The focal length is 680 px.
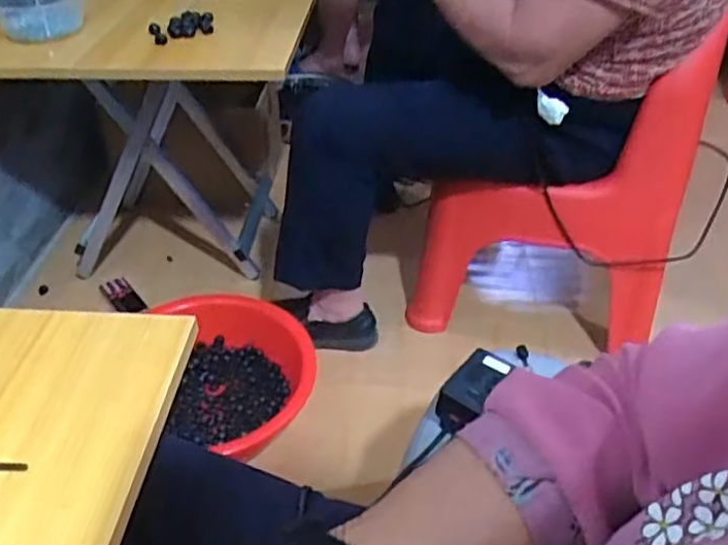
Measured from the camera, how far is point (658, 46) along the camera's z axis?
2.896ft

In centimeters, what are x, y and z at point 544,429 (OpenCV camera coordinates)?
(8.5, 7.4, 32.7)

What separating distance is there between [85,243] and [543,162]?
0.880m

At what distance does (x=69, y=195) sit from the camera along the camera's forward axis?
1.608 metres

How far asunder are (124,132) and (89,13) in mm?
200

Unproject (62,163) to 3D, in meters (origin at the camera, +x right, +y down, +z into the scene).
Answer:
(-0.692, -0.250, 1.521)

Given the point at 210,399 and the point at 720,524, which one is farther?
the point at 210,399

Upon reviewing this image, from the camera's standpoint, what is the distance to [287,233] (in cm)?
108.7

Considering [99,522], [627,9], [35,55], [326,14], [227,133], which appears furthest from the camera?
[326,14]

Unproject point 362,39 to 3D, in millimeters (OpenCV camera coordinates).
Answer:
(-8, -809, 2375)

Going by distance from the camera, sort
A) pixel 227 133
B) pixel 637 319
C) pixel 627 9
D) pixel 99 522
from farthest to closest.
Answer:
pixel 227 133
pixel 637 319
pixel 627 9
pixel 99 522

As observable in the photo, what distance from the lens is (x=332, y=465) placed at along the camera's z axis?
42.39 inches

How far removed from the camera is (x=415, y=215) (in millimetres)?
1570

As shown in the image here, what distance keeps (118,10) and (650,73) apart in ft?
2.755

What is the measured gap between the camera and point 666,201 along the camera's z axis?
1146 millimetres

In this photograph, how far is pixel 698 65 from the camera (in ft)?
3.136

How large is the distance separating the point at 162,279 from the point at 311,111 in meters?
0.627

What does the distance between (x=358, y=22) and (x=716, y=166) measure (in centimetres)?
149.0

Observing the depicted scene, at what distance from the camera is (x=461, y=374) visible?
0.665m

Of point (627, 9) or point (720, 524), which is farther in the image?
point (627, 9)

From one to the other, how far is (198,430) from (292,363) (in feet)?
0.593

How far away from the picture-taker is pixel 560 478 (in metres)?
0.314

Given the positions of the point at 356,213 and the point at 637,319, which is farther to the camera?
the point at 637,319
